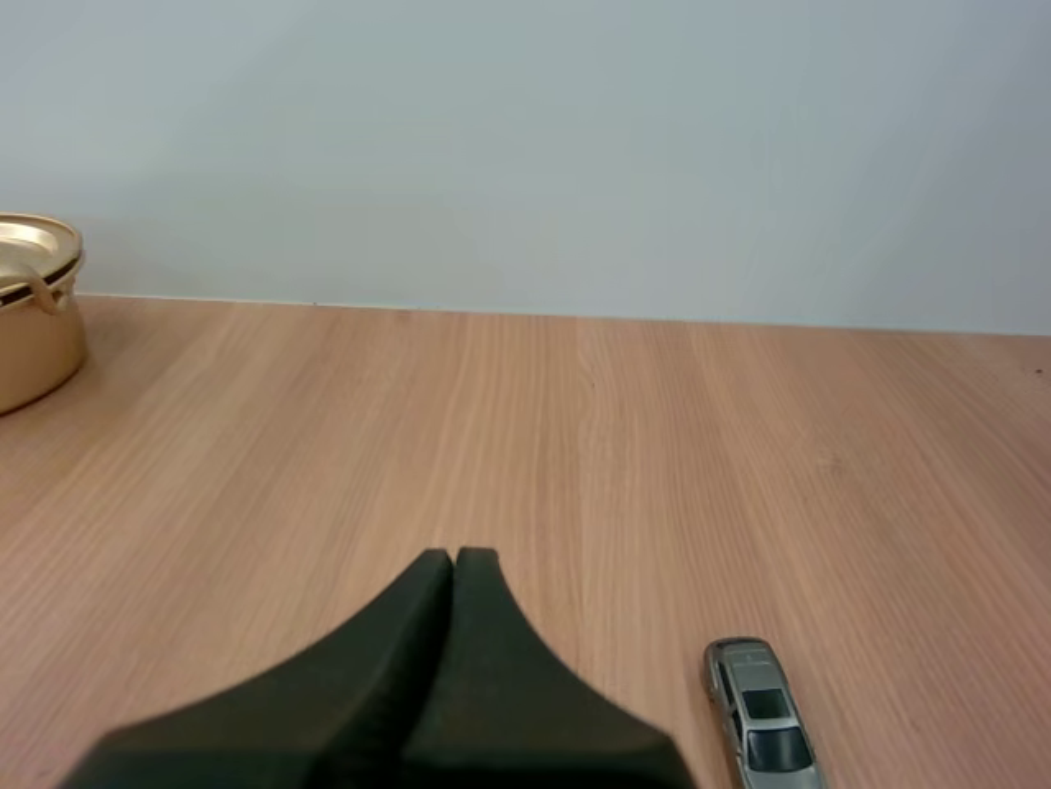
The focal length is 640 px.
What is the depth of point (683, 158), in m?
0.42
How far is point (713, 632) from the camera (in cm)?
25.9
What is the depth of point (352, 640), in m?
0.08
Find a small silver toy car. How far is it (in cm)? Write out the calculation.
Position in the image: (756, 724)
Edge pixels: (726, 727), (795, 707)
Size in the image = √((795 - 726)² + (727 - 707)²) = 72 px
Real size ≈ 2.4 cm
Depth = focal length · real size / size in the image = 640 · 2.4 / 72 = 21.3 cm
